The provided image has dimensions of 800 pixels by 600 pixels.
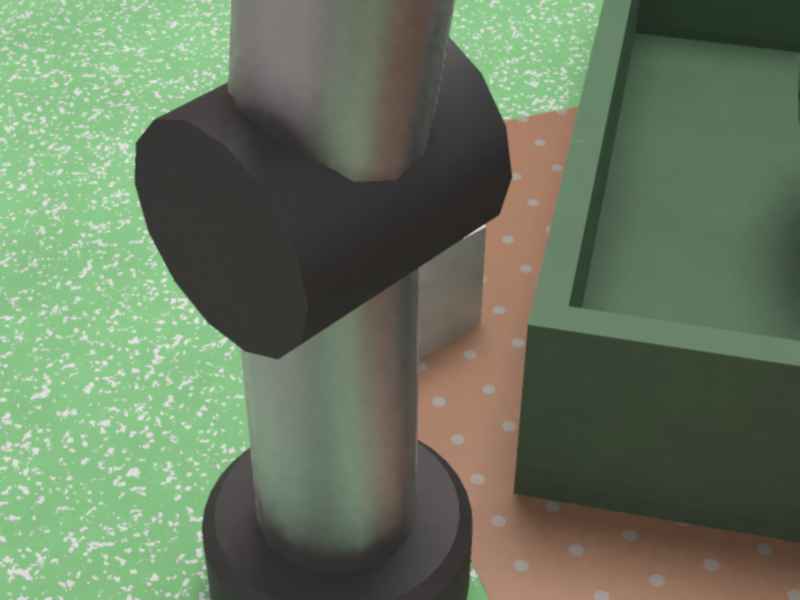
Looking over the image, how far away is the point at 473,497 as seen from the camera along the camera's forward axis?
0.47m

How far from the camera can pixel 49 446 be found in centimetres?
48.5

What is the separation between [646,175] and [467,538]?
0.754ft

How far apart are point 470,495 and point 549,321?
3.06 inches

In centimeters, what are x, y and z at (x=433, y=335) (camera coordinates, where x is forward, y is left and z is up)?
(51.4, -1.2, -1.3)

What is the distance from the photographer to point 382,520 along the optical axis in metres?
0.39

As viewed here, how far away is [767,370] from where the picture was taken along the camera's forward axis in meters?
0.41

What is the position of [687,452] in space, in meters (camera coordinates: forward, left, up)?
(0.439, -0.088, -0.047)

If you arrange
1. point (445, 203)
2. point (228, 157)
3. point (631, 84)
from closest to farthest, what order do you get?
point (228, 157) < point (445, 203) < point (631, 84)

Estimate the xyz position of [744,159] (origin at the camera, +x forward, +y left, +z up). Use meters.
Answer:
(0.602, -0.144, 0.059)

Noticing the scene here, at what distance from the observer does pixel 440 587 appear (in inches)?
15.86

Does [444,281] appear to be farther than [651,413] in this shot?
Yes

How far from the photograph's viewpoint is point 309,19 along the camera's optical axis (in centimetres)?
27.8

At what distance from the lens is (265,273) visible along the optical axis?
0.31 meters

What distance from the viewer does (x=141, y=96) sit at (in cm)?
64.2

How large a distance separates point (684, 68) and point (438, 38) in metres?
0.38

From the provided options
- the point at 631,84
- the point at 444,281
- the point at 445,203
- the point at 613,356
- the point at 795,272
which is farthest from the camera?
the point at 631,84

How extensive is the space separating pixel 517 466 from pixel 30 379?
17.7 centimetres

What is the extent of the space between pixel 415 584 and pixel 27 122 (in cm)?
32.2

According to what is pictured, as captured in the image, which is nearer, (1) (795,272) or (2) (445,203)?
(2) (445,203)

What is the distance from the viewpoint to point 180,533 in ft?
1.50

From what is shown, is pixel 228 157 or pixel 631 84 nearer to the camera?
pixel 228 157
